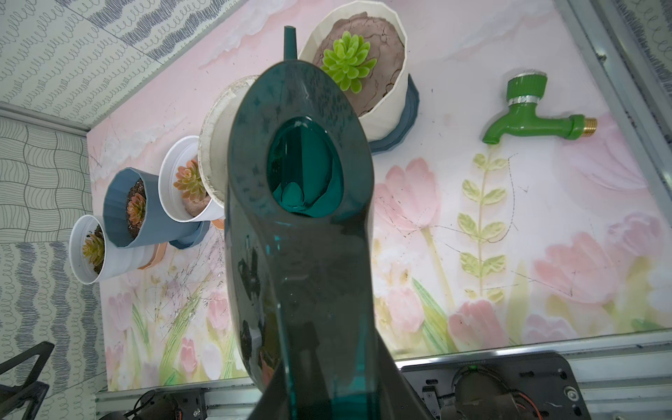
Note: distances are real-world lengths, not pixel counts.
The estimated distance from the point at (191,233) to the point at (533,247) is 60 centimetres.
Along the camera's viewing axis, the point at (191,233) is 51 centimetres out.
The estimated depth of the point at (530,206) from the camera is 30 centimetres.
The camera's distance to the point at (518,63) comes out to 32 centimetres.
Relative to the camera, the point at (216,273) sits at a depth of 50 centimetres.
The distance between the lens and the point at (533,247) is 30 centimetres.
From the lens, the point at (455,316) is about 33 centimetres away.
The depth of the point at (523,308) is 30 centimetres.
